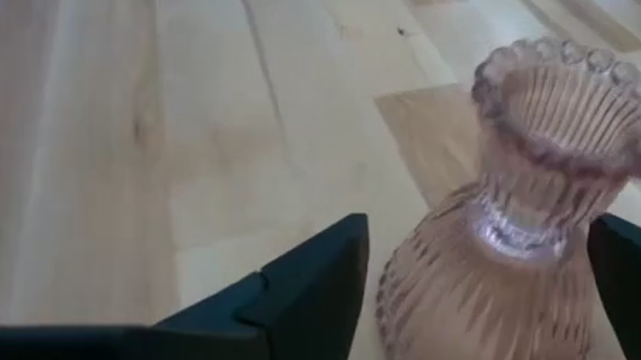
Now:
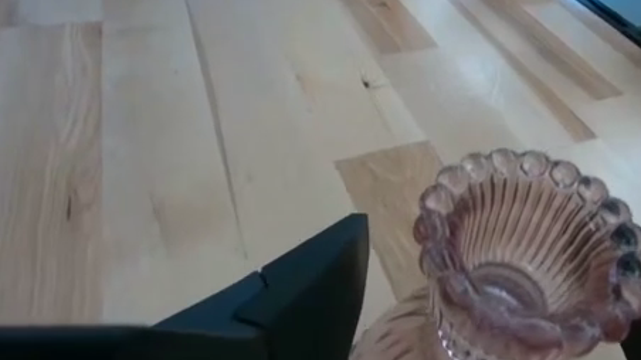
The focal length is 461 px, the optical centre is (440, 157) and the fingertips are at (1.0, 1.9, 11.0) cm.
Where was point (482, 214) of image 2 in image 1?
[525, 96]
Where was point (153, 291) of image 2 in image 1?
[215, 204]
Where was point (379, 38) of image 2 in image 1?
out of view
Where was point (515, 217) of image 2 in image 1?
[554, 100]
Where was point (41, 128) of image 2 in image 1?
[108, 63]
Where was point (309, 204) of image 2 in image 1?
[351, 133]
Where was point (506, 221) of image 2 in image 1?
[547, 104]
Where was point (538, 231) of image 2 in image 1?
[575, 112]
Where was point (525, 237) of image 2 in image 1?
[564, 117]
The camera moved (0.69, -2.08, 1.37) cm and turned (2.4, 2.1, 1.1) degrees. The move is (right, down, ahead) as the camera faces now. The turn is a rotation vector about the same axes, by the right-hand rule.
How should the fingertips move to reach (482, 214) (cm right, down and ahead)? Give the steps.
Match in image 1: (525, 96)
Lens distortion: small
With the camera's turn undone = (525, 96) rotated by (-2.4, -2.1, -1.1) degrees = (506, 114)
Parallax in y = 114 − 214 = -100 px
Pixels from centre = 114 − 157 = -43 px
Depth = (focal length × move down − pixels from centre × move ahead) ÷ parallax = (461 × (-2.08) − (-43) × 1.37) ÷ (-100) = (-958.88 − (-58.91)) ÷ (-100) = -899.97 ÷ (-100) = 9.0 cm
Right of the camera = (x − centre x) × depth ÷ focal length = (482 − 440) × 9.0 ÷ 461 = 0.8 cm
Down from the camera = (y − centre y) × depth ÷ focal length = (214 − 157) × 9.0 ÷ 461 = 1.1 cm
From the fingertips = (right, down, depth) − fingertips = (0.8, 1.1, 9.0) − (1.0, 1.9, 11.0) = (-0.2, -0.8, -2.0) cm
Would closing now pinch that exact spot? maybe
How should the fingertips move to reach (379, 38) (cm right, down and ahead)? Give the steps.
Match in image 1: out of view, so can't triangulate
Depth by eye ≈ 29.2 cm
Right of the camera = (x − centre x) × depth ÷ focal length = (379 − 440) × 29.2 ÷ 461 = -3.9 cm
Down from the camera = (y − centre y) × depth ÷ focal length = (38 − 157) × 29.2 ÷ 461 = -7.5 cm
From the fingertips = (right, down, depth) − fingertips = (-3.9, -7.5, 29.2) − (1.0, 1.9, 11.0) = (-4.9, -9.4, 18.2) cm
Would closing now pinch that exact spot? no
